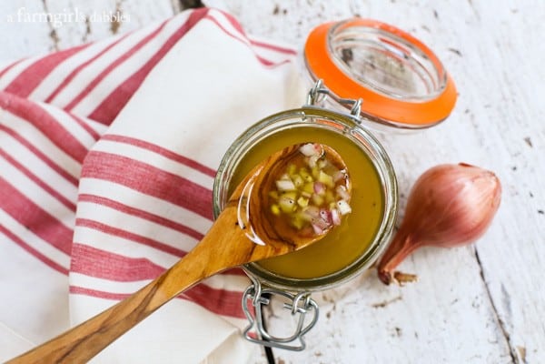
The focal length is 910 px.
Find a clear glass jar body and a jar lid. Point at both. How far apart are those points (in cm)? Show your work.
Clear glass jar body: at (344, 134), depth ≈ 49.2 cm
Jar lid: at (381, 71), depth ≈ 57.5 cm
Gap in the image plane ≈ 5.3 cm
Depth gap = 57.5 − 49.2 = 8.3 cm
Distance = √(gap in the image plane² + depth gap²) = √(5.3² + 8.3²) = 9.8 cm
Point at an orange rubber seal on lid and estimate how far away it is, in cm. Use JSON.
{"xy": [373, 96], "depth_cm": 52.2}
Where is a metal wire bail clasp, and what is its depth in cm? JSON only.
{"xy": [292, 305], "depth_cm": 46.9}
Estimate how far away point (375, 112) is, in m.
0.52
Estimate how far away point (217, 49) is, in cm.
53.2
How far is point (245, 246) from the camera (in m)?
0.47
